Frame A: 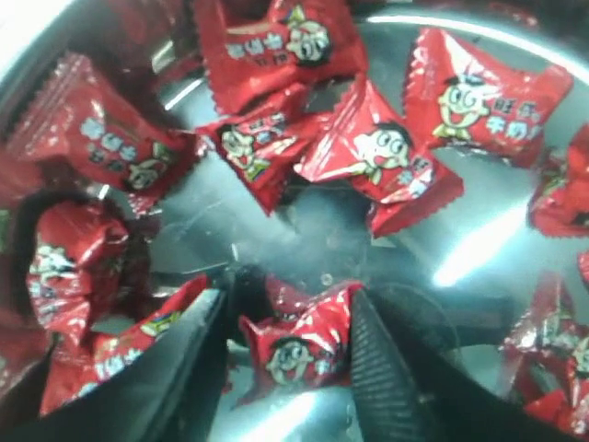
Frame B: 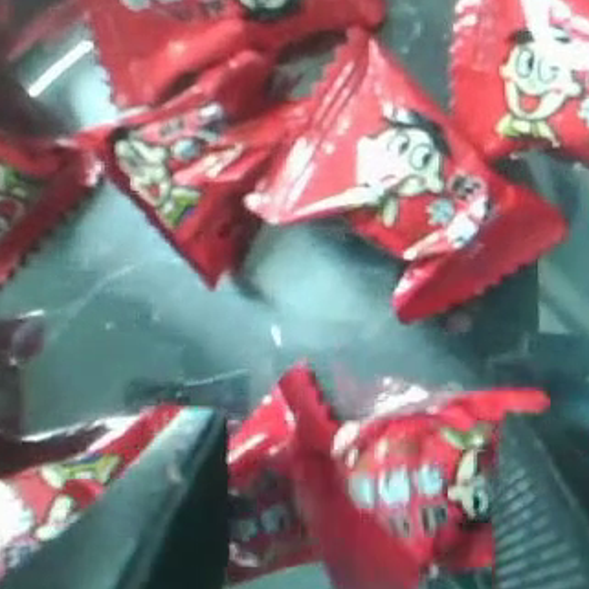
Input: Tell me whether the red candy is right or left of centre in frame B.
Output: right
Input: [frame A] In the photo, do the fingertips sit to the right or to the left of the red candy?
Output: left
